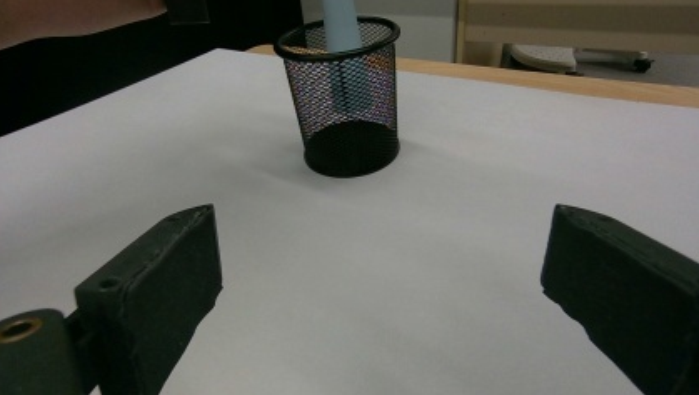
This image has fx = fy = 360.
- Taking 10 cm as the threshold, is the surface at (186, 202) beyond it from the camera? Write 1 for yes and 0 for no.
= 1
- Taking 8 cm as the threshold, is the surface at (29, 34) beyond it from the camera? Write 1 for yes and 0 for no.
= 1
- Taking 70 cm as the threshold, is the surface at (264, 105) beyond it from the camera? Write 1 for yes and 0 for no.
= 0
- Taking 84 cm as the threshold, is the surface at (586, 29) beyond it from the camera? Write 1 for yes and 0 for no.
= 1
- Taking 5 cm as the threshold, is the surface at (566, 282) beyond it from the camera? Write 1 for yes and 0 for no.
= 1
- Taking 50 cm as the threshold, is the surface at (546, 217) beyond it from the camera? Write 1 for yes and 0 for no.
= 0
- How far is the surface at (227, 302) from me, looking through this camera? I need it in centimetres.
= 20.6
